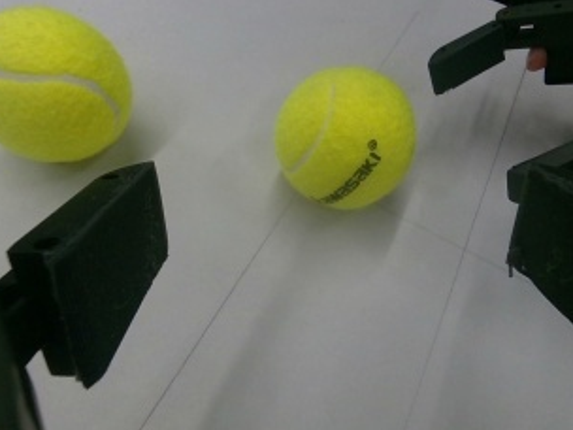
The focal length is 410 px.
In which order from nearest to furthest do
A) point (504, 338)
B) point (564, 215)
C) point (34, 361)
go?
point (564, 215)
point (34, 361)
point (504, 338)

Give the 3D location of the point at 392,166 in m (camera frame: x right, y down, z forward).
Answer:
(0.046, -0.021, 0.175)

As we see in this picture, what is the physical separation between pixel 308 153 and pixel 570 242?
114mm

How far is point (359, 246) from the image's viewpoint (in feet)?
0.68

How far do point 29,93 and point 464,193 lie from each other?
217 millimetres

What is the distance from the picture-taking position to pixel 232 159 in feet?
0.74

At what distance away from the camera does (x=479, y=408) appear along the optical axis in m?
0.17

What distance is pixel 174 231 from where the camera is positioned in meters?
0.20

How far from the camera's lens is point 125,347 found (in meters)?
0.17

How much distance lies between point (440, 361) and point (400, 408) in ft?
0.10

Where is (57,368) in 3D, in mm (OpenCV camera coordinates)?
(-39, 26, 71)

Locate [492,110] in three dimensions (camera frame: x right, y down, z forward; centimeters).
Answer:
(14.1, -7.2, 27.1)

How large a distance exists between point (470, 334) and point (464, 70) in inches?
5.49

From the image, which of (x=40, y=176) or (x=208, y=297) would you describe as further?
(x=40, y=176)

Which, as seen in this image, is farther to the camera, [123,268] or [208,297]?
[208,297]

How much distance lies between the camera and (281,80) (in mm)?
262

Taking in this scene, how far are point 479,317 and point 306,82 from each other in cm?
13.9

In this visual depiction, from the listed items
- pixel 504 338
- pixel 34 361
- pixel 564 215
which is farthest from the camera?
pixel 504 338

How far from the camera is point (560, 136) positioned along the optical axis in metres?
0.26

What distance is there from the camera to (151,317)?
6.96 inches

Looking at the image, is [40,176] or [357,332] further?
[40,176]

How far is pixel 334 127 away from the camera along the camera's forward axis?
167 millimetres

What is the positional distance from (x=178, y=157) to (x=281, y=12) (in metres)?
0.15
